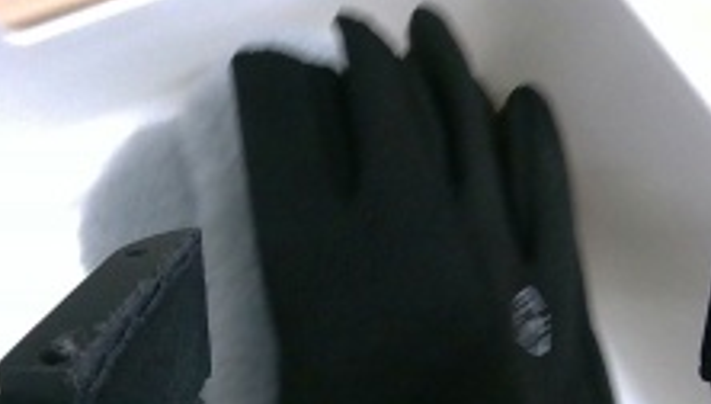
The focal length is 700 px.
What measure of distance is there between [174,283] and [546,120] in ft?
0.50

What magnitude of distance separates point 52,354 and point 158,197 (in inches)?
6.79

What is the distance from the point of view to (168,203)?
235 mm

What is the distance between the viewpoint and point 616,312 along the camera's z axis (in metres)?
0.22

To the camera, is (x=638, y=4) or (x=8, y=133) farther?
(x=8, y=133)

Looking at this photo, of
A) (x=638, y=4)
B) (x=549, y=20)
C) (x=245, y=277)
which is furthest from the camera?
(x=245, y=277)

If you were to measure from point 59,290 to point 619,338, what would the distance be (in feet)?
0.59

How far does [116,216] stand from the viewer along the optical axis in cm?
23.3

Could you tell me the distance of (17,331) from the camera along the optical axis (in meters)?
0.22

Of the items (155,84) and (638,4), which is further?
(155,84)

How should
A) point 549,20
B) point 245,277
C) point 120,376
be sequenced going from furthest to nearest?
point 245,277 > point 549,20 > point 120,376

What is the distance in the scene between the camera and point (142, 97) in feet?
0.76

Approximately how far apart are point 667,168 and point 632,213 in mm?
22

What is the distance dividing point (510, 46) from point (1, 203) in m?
0.17

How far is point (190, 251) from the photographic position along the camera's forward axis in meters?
0.09

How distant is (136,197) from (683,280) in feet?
0.57

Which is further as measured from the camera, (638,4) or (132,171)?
(132,171)

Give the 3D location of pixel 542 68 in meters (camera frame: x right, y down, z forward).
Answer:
(0.058, -0.041, 0.211)

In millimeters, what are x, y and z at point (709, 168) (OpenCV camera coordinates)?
(89, -8, 169)

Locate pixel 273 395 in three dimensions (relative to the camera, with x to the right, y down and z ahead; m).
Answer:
(-0.025, 0.060, 0.214)

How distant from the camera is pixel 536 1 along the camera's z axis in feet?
0.66

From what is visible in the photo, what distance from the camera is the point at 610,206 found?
8.17 inches

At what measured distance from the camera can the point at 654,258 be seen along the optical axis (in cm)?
19.9
